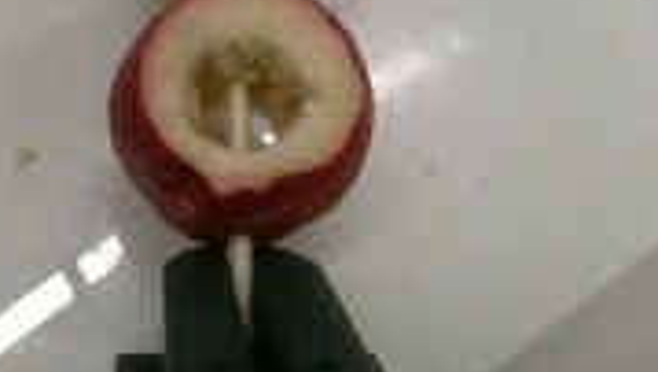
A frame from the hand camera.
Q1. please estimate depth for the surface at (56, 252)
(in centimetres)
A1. 10.9 cm

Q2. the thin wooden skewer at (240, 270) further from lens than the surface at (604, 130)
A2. nope

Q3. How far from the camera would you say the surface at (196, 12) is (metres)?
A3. 0.087 m

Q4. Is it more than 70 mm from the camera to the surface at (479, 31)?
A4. yep

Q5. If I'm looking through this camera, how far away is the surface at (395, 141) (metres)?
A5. 0.129 m

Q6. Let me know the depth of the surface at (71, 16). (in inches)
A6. 4.8 in

